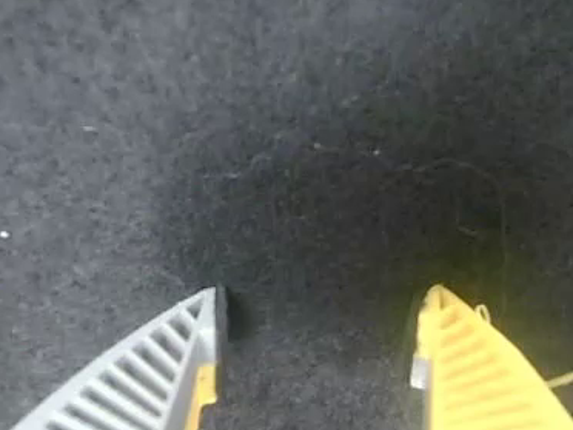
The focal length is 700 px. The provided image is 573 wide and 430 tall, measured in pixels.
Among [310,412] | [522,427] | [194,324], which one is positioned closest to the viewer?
[522,427]

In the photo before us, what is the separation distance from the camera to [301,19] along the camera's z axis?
128 millimetres

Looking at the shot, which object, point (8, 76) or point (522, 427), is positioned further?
point (8, 76)

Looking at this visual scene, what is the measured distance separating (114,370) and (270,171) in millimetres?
53

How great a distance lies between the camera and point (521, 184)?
0.462 ft

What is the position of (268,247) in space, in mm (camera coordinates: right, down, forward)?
(-4, 7, 151)

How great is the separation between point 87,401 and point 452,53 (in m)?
0.087

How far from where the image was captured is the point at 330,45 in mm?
130

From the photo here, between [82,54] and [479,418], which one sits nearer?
[479,418]

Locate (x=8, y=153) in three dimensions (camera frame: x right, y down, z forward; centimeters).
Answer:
(-5.6, -1.3, 14.4)

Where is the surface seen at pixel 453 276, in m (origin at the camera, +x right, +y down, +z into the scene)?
(0.036, 0.013, 0.152)

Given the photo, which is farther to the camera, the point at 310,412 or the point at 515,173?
the point at 310,412

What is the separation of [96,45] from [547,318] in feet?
0.364

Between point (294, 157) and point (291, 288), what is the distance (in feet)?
0.104

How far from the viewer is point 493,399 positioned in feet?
0.320

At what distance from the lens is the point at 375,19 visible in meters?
0.127

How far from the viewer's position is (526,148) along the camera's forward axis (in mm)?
137

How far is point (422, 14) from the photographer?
0.126 meters

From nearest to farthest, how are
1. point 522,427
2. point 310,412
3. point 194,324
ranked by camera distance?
point 522,427 < point 194,324 < point 310,412

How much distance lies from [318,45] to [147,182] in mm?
45

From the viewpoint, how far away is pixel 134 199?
147 millimetres

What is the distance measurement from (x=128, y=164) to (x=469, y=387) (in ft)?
0.264

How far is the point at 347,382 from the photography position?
0.549ft
